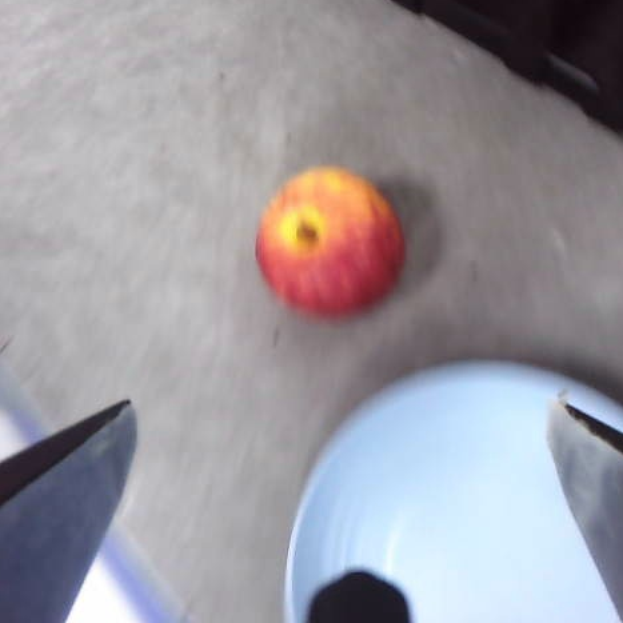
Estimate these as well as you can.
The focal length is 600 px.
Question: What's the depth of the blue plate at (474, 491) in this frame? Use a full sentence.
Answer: Judging by eye, the blue plate is 12.0 inches from the camera.

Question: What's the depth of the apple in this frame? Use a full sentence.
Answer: Judging by eye, the apple is 11.3 inches from the camera.

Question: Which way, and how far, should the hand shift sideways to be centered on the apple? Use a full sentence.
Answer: The sideways correction needed to align the end effector with the apple is 0.4 inches to the left.

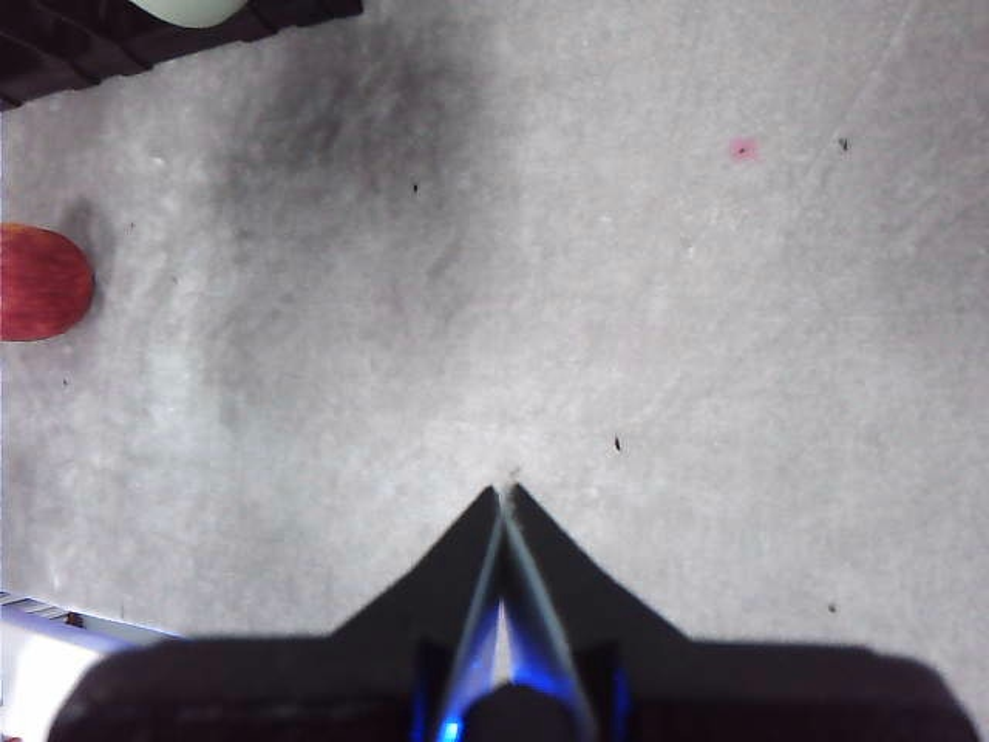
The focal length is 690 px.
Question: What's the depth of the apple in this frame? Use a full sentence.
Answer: Judging by eye, the apple is 16.7 inches from the camera.

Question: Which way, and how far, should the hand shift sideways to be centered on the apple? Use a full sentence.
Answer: The sideways correction needed to align the end effector with the apple is 11.0 inches to the left.

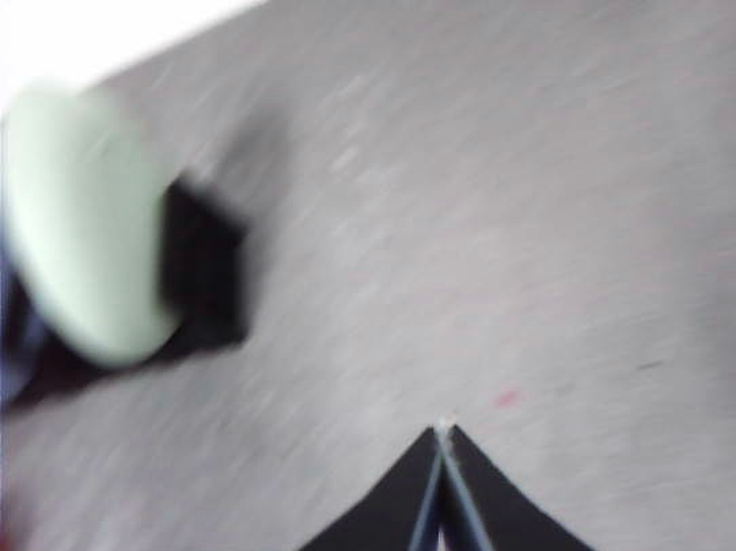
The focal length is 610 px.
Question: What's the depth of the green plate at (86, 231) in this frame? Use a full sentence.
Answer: Judging by eye, the green plate at (86, 231) is 14.0 inches from the camera.

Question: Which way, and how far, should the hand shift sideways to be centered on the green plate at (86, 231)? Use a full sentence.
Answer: The sideways correction needed to align the end effector with the green plate at (86, 231) is 8.2 inches to the left.

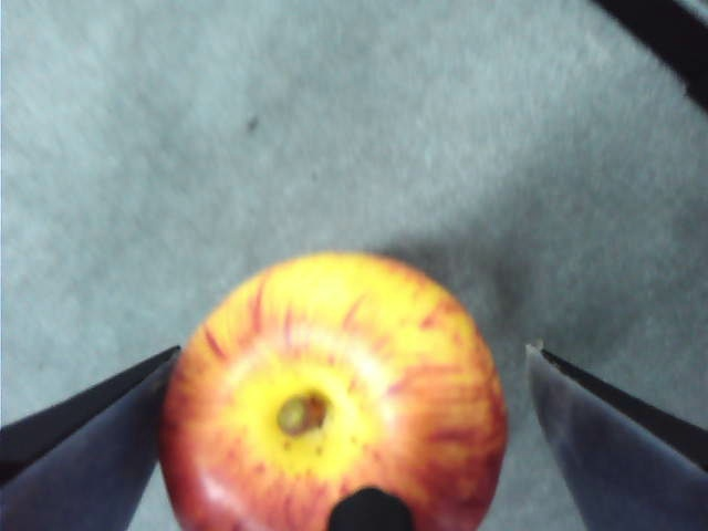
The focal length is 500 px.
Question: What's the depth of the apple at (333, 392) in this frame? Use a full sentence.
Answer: Judging by eye, the apple at (333, 392) is 3.5 inches from the camera.

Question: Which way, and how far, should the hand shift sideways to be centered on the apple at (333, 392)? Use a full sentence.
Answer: The sideways correction needed to align the end effector with the apple at (333, 392) is 0.2 inches to the left.

